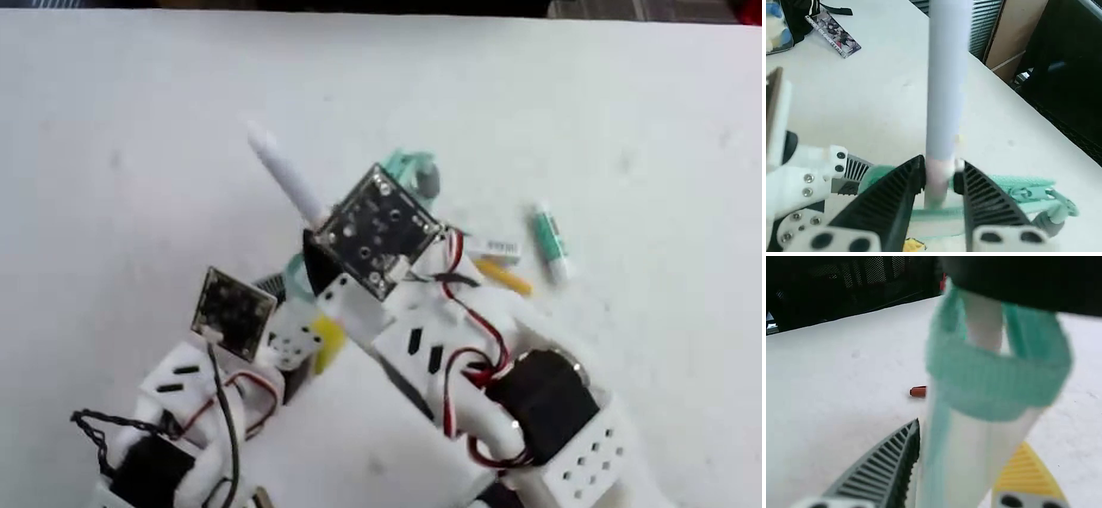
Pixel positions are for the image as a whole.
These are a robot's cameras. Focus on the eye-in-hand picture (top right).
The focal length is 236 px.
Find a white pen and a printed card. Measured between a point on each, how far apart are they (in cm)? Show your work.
White pen: at (942, 89), depth ~ 10.1 cm
Printed card: at (833, 28), depth ~ 49.1 cm
Gap across the image ~ 28.7 cm
Depth gap = 49.1 - 10.1 = 39.0 cm
Total distance = sqrt(gap across the image**2 + depth gap**2) = sqrt(28.7**2 + 39.0**2) = 48.4 cm
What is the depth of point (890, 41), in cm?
51.3
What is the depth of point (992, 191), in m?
0.102
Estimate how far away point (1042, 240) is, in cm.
7.2
